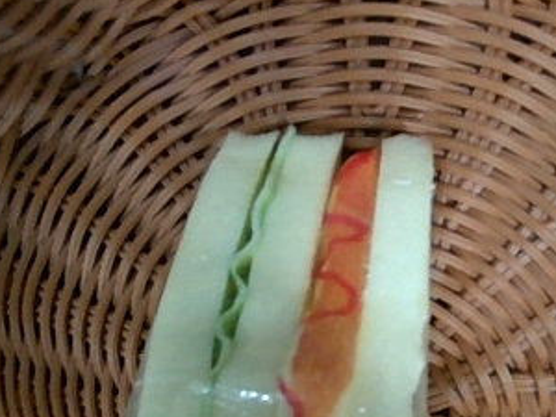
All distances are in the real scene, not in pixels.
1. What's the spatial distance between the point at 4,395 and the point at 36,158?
2.7 inches.
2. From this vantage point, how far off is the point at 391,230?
5.5 inches.
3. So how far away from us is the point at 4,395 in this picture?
8.0 inches.
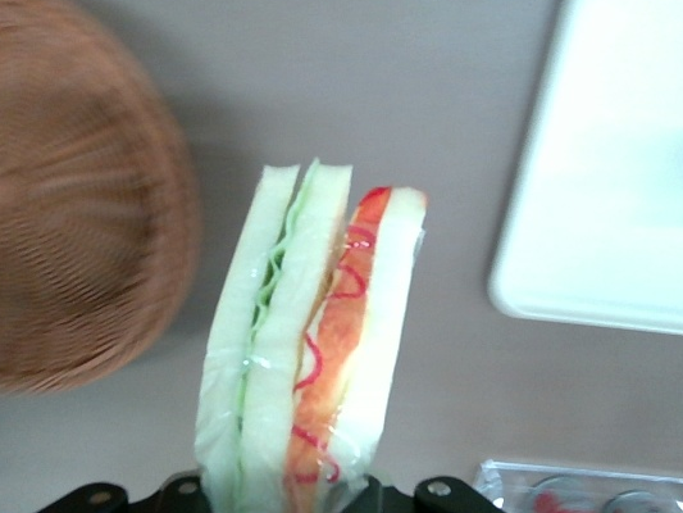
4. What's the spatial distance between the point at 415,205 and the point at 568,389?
15.5 inches.
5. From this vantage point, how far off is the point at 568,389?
17.9 inches.
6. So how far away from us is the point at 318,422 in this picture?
4.4 inches.
